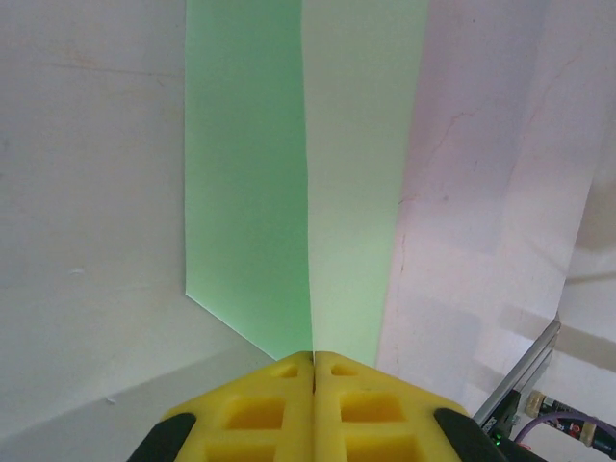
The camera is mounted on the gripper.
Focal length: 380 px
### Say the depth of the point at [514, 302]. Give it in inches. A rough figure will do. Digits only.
14

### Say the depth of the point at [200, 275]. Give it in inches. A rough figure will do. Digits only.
4

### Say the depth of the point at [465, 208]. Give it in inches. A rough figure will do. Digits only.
9

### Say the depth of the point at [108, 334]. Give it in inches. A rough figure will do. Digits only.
4

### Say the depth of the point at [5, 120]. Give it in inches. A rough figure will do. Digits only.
3

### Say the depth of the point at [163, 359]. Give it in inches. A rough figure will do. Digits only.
4

